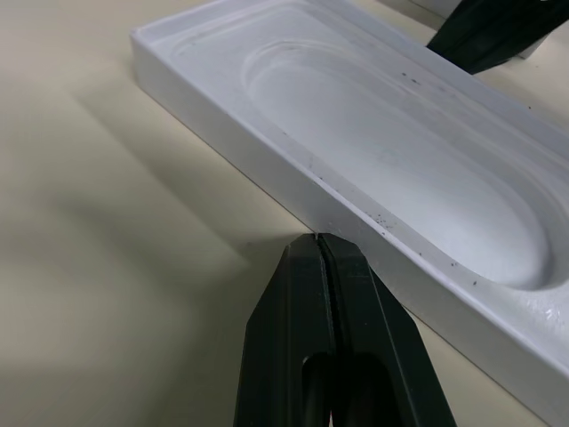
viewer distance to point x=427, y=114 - 144 mm
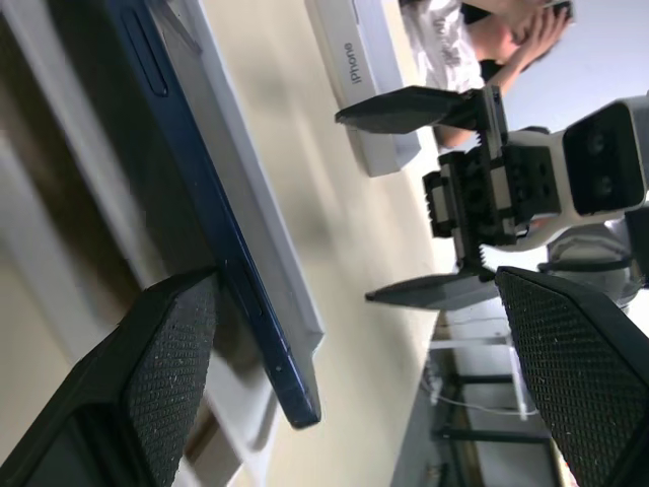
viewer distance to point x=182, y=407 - 74 mm
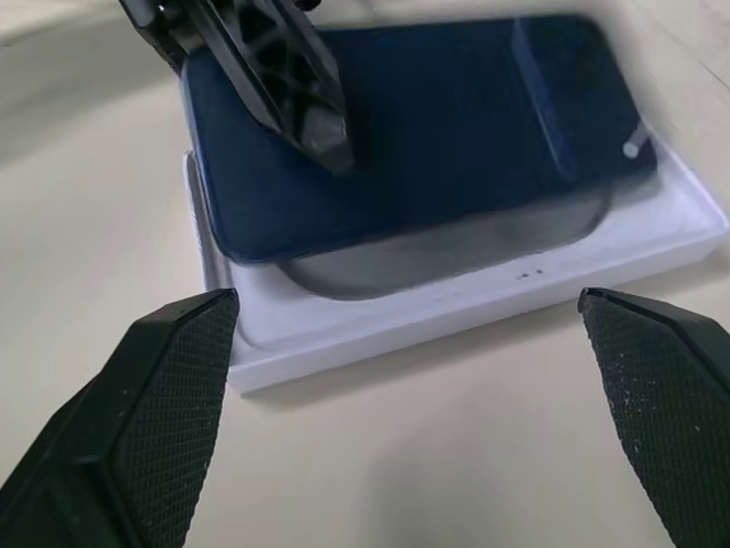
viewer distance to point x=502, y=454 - 148 mm
